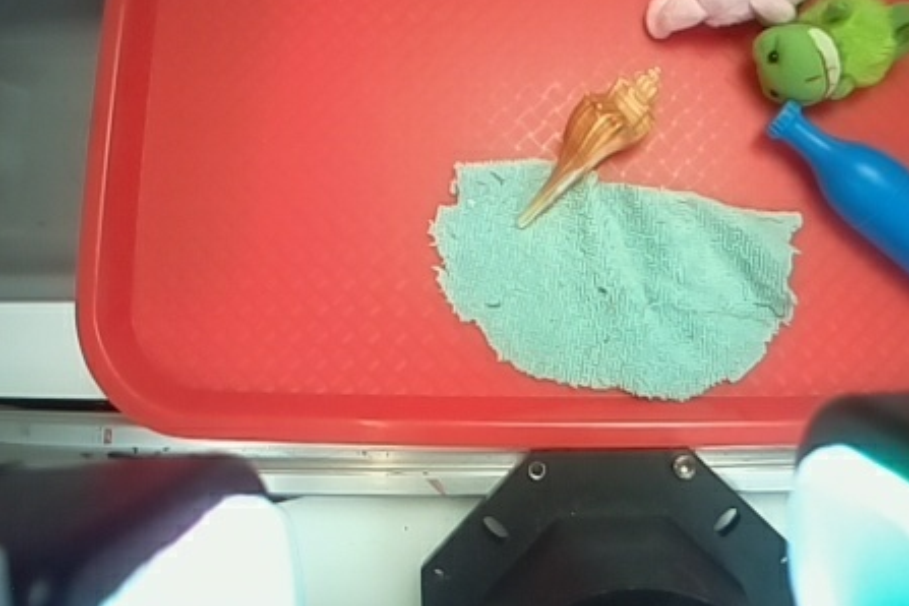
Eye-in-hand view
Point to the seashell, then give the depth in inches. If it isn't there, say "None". (600, 131), 10.8 in
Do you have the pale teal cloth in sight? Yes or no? Yes
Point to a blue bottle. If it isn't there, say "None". (887, 204)
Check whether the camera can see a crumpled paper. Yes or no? No
